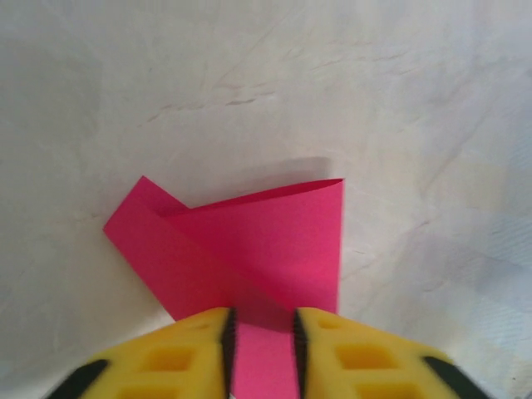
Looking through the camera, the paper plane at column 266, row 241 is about 10.6 centimeters away.
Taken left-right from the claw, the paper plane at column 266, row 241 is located 0.1 centimeters right.
